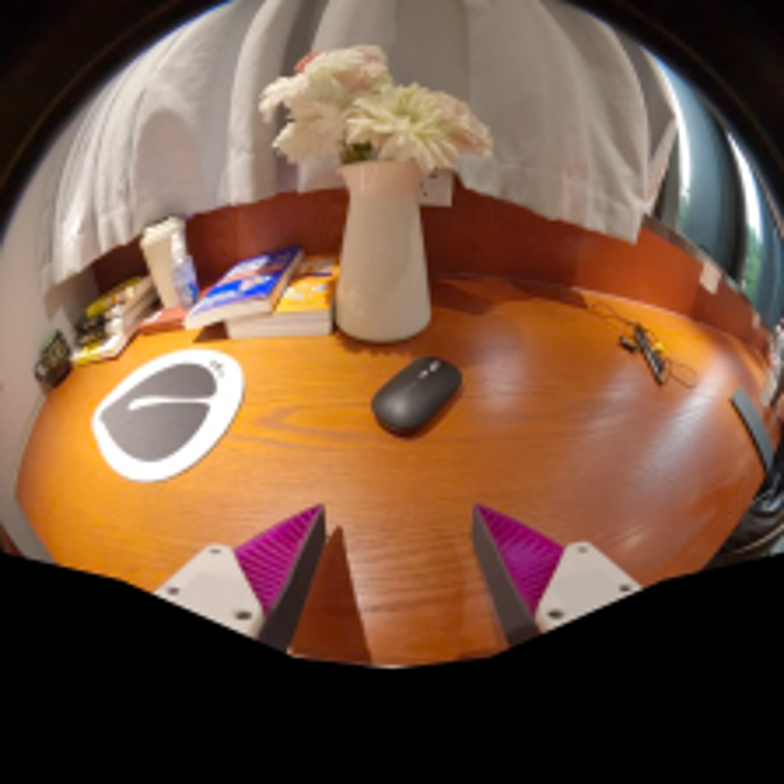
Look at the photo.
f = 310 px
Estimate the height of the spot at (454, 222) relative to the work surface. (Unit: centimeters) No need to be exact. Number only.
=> 11
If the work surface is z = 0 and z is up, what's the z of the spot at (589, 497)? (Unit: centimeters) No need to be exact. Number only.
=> 0
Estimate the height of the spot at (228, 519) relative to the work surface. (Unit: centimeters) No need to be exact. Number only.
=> 0
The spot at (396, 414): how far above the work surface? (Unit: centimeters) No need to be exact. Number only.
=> 2
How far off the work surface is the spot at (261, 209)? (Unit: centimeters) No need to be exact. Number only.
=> 15
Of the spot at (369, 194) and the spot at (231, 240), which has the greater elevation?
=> spot at (369, 194)
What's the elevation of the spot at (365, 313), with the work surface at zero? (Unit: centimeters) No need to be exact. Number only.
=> 4
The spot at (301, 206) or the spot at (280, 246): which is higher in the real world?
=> spot at (301, 206)
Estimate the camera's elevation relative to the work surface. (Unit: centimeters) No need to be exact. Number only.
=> 22
